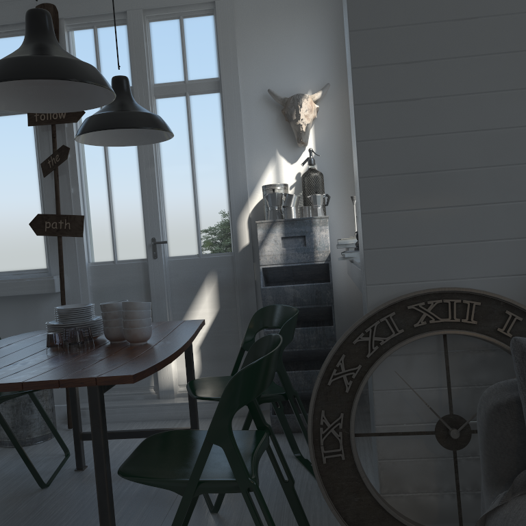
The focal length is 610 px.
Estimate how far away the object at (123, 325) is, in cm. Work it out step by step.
Endpoints: (103, 323), (152, 323)
True size ≈ 24.7 cm
Size in the image = 152 - 103 = 49 px
Distance = focal length · true size / size in the image = 610 · 24.7 / 49 = 307.5 cm
